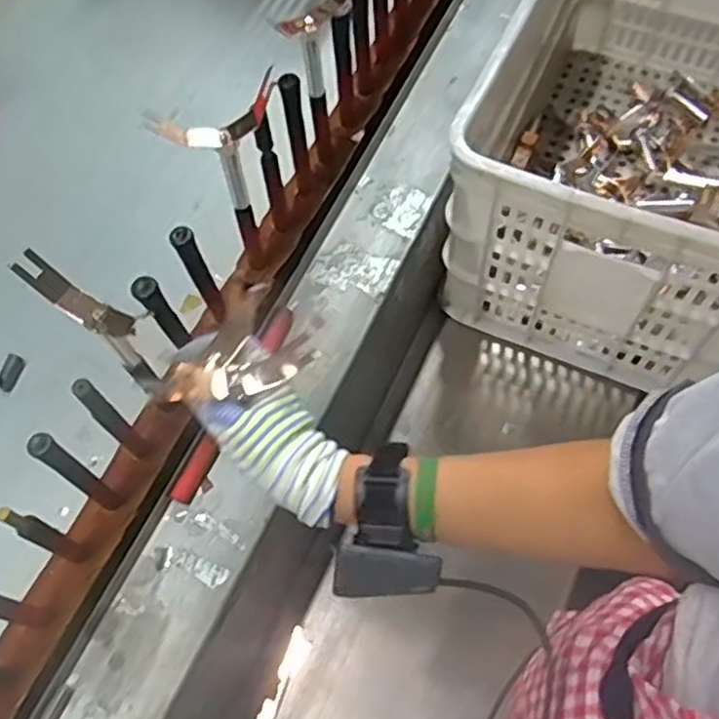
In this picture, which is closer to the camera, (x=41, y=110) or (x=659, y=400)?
(x=659, y=400)

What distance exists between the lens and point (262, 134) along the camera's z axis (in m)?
0.628

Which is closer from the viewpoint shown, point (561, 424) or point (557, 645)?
point (557, 645)

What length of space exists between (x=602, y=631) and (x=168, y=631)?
0.340 m

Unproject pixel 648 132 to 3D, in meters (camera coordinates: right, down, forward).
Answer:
(0.382, -0.298, 0.953)

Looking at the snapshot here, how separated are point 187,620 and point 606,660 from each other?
328 mm

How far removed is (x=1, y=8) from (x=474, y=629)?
995mm

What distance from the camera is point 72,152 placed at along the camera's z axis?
0.825m

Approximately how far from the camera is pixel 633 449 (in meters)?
0.351

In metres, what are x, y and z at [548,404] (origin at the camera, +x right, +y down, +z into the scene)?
(0.211, 0.052, 0.790)

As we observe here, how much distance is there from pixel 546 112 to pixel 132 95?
0.566 metres

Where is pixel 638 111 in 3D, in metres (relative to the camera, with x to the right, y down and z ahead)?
(0.380, -0.335, 0.983)

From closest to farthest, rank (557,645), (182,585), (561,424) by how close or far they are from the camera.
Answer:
(557,645) < (182,585) < (561,424)

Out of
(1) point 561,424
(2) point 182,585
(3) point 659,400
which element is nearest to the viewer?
(3) point 659,400

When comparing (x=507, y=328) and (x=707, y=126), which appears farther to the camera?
(x=707, y=126)

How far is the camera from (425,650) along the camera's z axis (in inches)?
28.75

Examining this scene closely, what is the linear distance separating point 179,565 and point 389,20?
0.621 m

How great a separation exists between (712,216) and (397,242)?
41.3cm

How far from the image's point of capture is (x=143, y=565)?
602 mm

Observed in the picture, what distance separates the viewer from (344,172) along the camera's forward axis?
0.778 meters

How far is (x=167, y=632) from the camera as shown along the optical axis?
57.1cm

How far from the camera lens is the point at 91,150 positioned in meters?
0.824

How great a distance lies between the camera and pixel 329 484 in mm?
461
